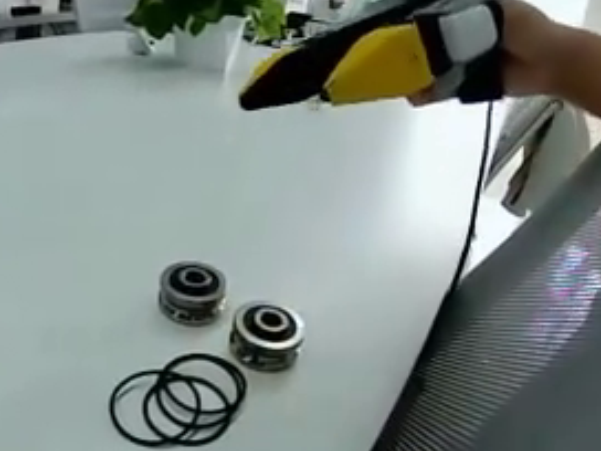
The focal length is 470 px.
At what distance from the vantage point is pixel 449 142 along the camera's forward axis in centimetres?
83.4

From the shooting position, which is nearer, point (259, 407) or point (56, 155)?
point (259, 407)

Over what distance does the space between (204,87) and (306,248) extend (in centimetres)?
52.4

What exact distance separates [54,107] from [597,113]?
631 mm

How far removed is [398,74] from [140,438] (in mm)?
200

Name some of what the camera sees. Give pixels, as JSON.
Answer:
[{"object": "rings", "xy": [175, 401]}]

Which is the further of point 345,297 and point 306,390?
point 345,297

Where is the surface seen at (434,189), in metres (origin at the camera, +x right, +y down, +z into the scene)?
(0.173, -0.048, 0.584)

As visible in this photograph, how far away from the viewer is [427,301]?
35.4cm

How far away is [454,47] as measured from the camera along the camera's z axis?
19.2 cm

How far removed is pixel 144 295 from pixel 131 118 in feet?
1.206

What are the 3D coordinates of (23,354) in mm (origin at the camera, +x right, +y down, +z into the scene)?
(-148, 69, 212)

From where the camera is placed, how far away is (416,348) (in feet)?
0.991

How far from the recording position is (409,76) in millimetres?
190

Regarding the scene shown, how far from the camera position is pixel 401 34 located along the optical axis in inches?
7.16

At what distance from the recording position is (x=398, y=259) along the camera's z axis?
1.318 feet

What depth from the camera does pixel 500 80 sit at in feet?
0.885

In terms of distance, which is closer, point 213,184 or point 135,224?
point 135,224
